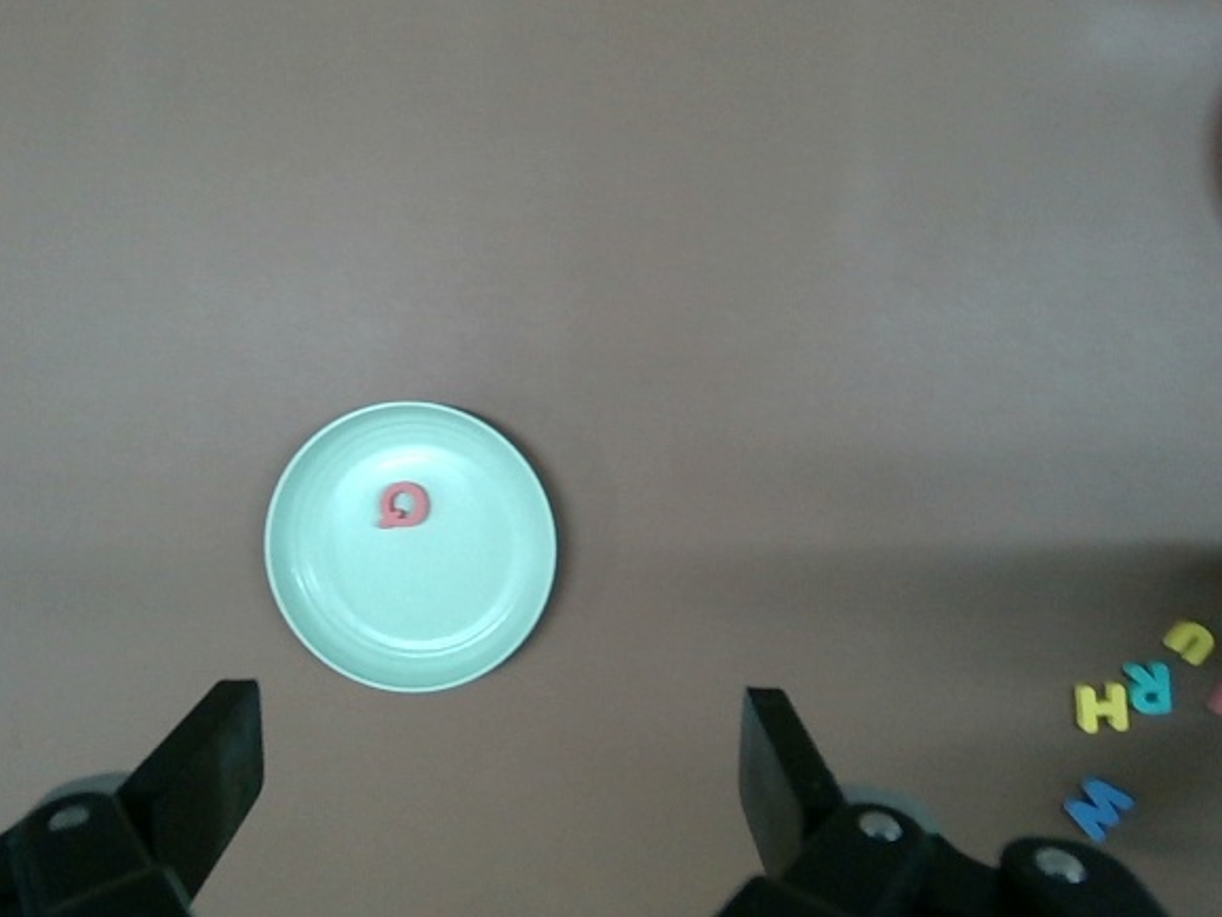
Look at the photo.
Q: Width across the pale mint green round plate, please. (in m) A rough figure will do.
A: Approx. 0.20 m
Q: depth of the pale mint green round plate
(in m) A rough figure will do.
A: Approx. 0.57 m
